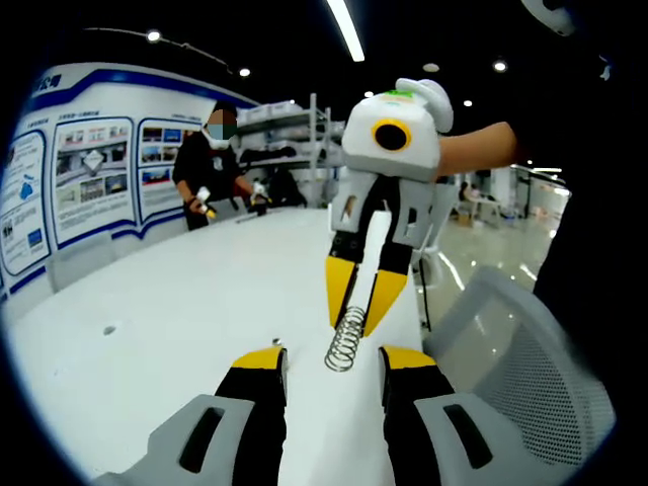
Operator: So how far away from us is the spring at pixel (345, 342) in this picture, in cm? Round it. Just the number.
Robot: 13
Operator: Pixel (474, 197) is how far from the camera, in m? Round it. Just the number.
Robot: 4.29
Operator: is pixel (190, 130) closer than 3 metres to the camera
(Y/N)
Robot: Y
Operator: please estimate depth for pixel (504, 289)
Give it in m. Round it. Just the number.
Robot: 0.21
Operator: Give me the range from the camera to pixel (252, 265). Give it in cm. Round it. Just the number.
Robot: 63
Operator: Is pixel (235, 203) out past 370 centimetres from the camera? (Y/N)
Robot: N
